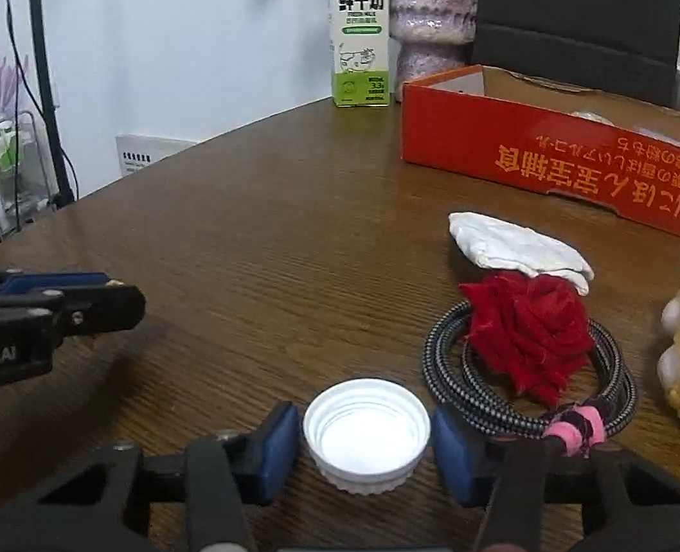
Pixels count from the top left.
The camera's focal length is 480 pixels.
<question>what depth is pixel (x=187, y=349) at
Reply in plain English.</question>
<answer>About 209mm.</answer>
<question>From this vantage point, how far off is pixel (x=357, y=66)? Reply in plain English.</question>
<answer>590mm or so.</answer>
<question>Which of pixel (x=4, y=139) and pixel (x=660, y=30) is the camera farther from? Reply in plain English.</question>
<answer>Pixel (x=4, y=139), by depth.</answer>
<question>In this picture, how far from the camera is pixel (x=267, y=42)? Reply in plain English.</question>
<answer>822mm.</answer>
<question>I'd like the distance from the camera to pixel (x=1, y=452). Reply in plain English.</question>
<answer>Looks like 154mm.</answer>
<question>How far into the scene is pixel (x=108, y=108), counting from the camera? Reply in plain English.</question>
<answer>1157mm from the camera.</answer>
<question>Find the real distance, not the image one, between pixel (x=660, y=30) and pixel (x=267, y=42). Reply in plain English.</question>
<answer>About 671mm, straight-line.</answer>
